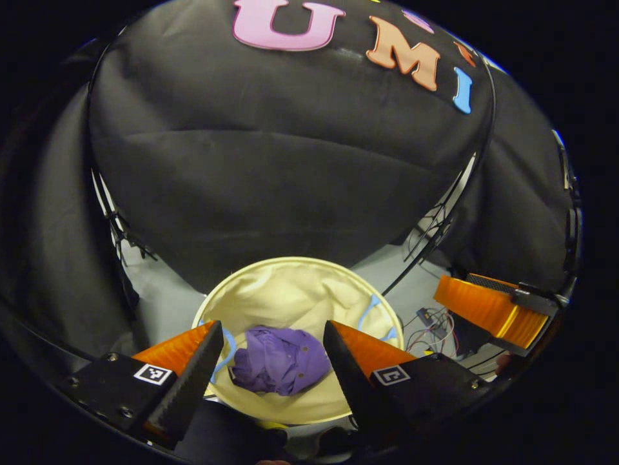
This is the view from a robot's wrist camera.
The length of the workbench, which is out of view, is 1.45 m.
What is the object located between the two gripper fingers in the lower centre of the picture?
It is a crumpled piece of purple fabric.
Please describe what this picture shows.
The picture shows a wide-angle view of a two-fingered gripper positioned over a cream fabric basket containing a crumpled purple cloth, with a black sheet bearing colourful letters behind it.
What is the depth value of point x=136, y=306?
564 millimeters
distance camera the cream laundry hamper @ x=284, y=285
396 millimeters
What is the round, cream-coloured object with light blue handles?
It is a fabric basket resembling a laundry hamper.
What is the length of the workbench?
1.45 m
